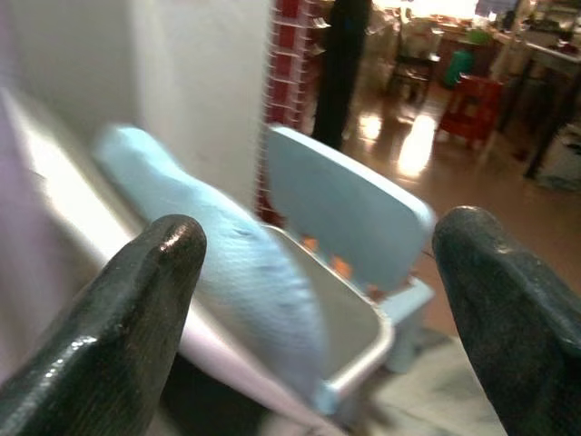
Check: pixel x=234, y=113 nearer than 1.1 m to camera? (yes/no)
Yes.
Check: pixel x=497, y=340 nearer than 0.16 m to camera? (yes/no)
Yes.
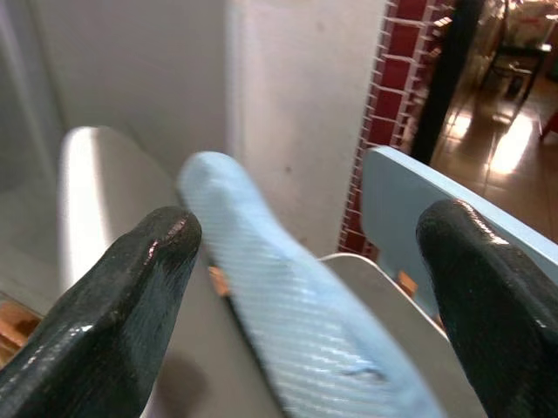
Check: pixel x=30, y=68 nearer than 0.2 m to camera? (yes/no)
No.
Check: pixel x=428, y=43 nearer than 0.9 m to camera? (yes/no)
Yes.
